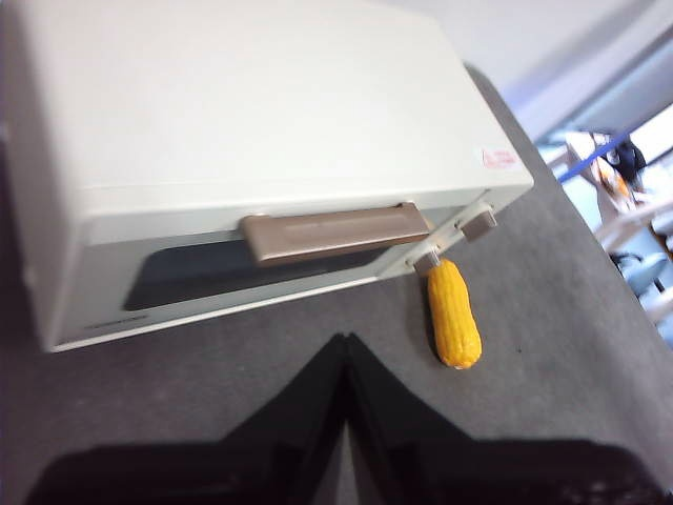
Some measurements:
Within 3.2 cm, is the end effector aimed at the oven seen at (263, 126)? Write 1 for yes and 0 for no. 0
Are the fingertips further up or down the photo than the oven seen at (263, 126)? down
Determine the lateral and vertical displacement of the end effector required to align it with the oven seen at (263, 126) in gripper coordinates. left by 4.9 cm / up by 4.2 cm
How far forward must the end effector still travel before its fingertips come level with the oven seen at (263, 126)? 18.4 cm
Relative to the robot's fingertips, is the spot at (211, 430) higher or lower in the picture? lower
